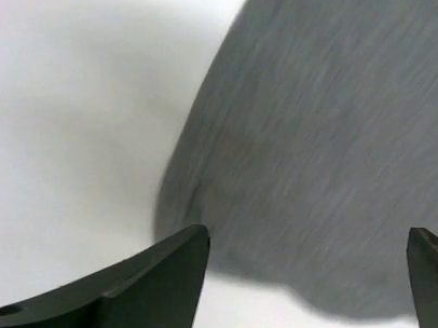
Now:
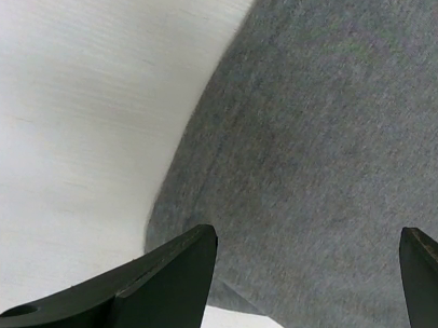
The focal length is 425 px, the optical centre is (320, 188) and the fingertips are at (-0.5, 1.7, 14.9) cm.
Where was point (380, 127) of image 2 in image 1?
[367, 104]
